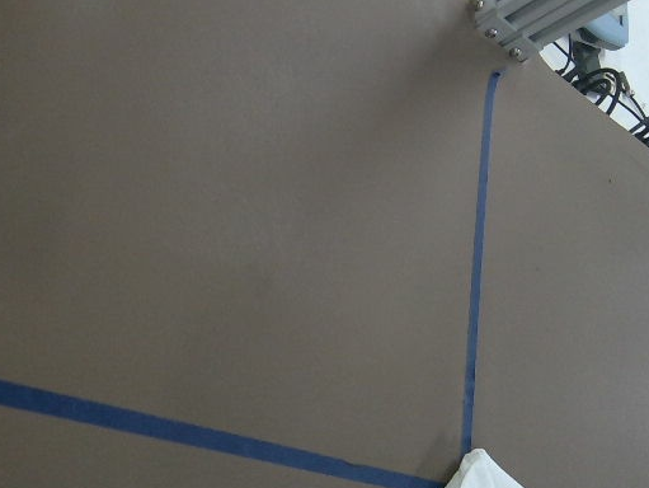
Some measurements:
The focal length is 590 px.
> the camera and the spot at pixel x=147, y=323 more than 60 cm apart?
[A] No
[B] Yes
A
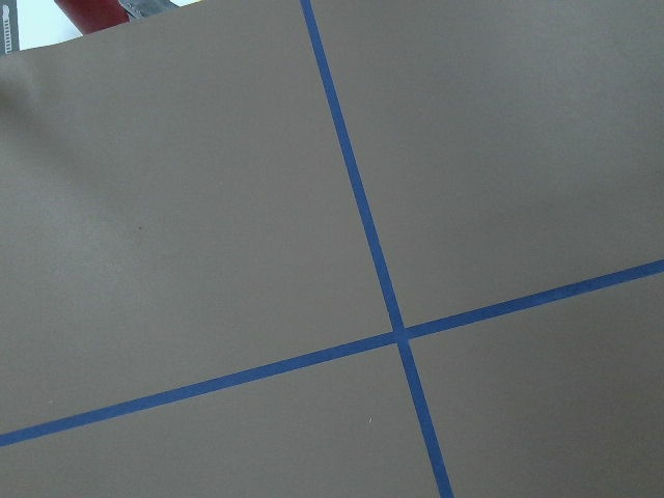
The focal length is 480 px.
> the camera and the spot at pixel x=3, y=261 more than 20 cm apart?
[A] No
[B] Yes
B
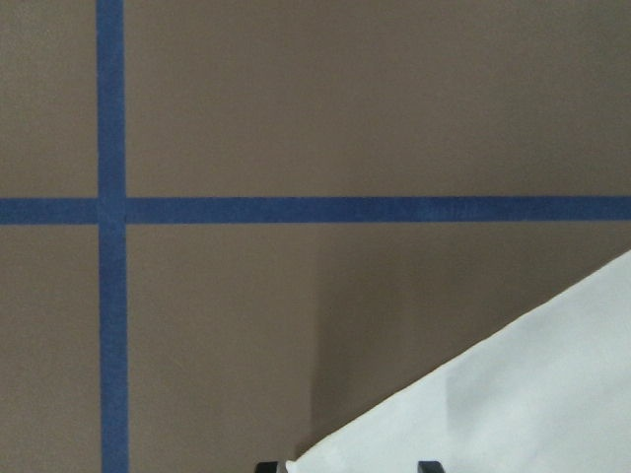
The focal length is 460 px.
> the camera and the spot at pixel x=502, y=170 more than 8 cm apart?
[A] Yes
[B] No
A
